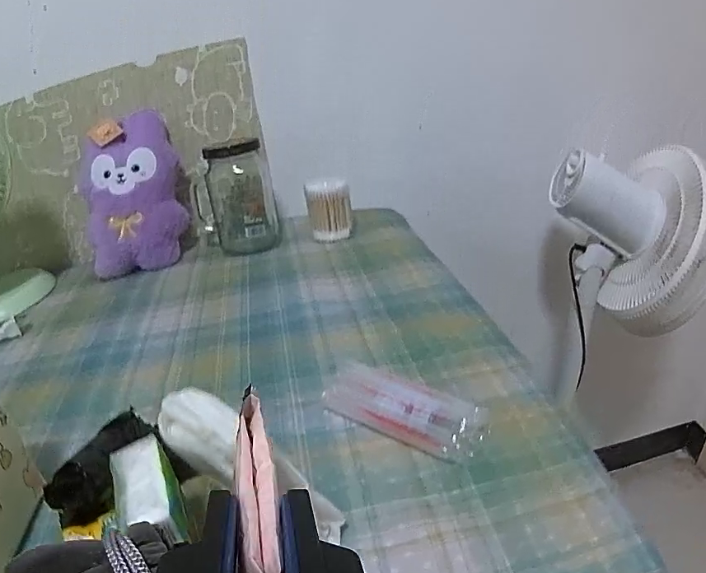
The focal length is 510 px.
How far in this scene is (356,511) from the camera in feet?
0.81

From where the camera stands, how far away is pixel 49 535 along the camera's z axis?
0.23 meters

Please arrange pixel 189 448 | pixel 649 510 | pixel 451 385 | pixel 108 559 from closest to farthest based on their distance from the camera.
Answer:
1. pixel 108 559
2. pixel 189 448
3. pixel 451 385
4. pixel 649 510

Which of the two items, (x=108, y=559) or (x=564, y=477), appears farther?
(x=564, y=477)

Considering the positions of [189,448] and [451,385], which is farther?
[451,385]

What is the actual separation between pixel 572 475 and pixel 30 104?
2.529 feet

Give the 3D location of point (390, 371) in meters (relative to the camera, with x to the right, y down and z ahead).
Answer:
(0.028, 0.061, 0.366)

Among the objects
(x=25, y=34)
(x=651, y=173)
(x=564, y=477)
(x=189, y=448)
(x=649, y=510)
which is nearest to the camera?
(x=189, y=448)

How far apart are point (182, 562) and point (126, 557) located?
0.04 m

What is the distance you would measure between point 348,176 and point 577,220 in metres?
0.33

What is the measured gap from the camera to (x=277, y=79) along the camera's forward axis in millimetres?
664

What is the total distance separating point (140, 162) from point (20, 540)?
0.50 metres

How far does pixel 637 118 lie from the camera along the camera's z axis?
766mm

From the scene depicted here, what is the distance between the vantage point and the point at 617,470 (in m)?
1.14

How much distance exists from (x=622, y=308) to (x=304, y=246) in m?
0.45

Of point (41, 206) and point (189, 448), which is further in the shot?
point (41, 206)

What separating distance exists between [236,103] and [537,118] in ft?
1.50

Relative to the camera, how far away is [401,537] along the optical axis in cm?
23.0

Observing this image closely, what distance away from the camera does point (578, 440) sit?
28.1 centimetres

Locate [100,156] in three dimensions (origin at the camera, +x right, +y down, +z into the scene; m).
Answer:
(-0.322, -0.184, 0.598)

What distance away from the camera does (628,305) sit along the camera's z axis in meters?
0.63

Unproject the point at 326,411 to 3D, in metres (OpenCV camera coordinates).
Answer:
(-0.017, 0.082, 0.329)

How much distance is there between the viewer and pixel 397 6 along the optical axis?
64.9cm
